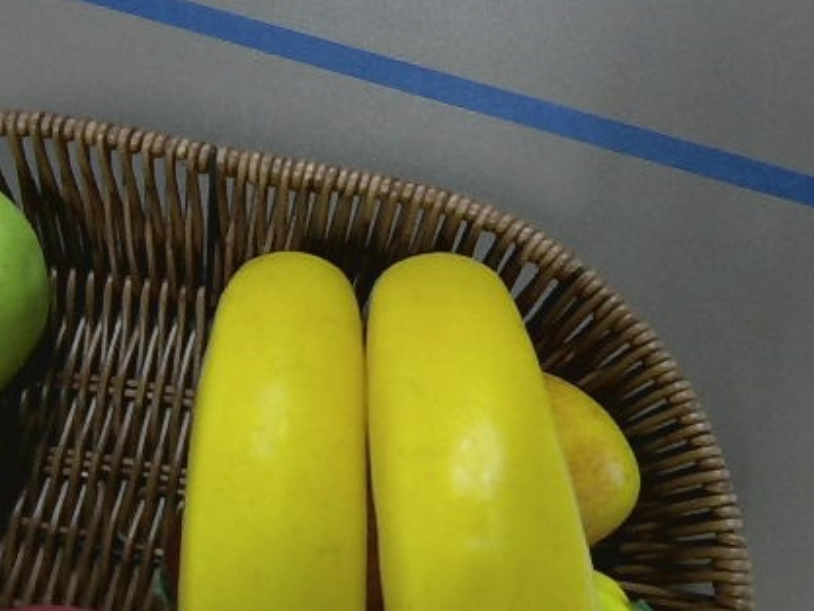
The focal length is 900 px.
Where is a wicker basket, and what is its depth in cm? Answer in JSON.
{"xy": [67, 469], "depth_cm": 27.1}
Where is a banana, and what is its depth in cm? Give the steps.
Position in the image: (272, 572)
Opposite edges: (183, 516), (365, 518)
Apparent size = sqrt((365 - 183)^2 + (518 - 516)^2) = 182 px
Physical size: about 3.5 cm
Distance = focal length * physical size / apparent size = 900 * 3.5 / 182 = 17.3 cm
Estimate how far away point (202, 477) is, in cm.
17.6
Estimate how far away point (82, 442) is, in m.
0.272
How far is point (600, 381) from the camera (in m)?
0.255
